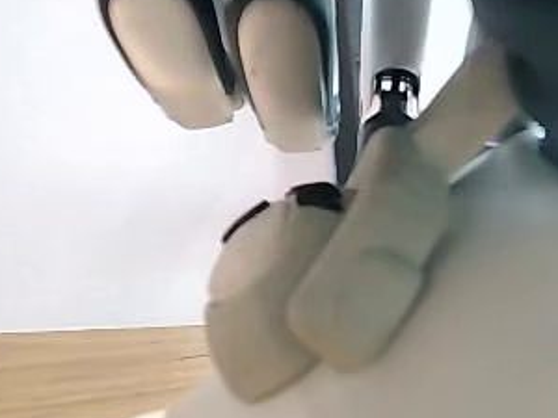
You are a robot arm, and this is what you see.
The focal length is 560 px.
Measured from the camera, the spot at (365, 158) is 74 mm away.
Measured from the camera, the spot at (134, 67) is 123 mm away.
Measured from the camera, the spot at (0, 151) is 176 mm away.
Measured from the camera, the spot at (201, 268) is 212 mm away.
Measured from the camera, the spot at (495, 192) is 68 mm away.
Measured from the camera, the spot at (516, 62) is 58 mm away.
